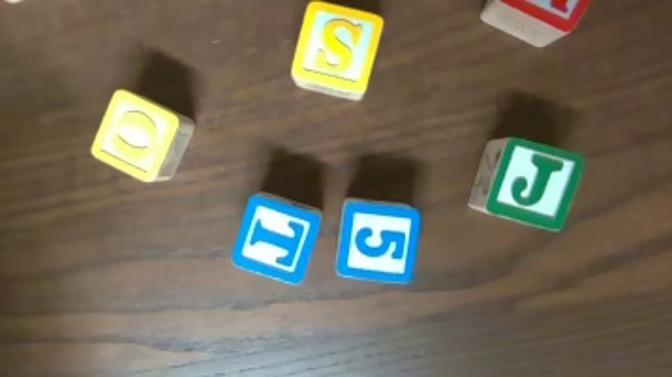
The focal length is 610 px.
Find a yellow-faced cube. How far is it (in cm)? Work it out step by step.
Position in the image: (145, 134)
Edge pixels: (126, 174), (157, 105)
Apparent size = √((157 − 126)² + (174 − 105)²) = 76 px
Actual size ≈ 3.1 cm
Distance from the camera = focal length × actual size / apparent size = 610 × 3.1 / 76 = 24.9 cm
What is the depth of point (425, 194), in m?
0.27
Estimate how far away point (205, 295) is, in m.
0.29
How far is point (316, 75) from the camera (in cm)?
23.6
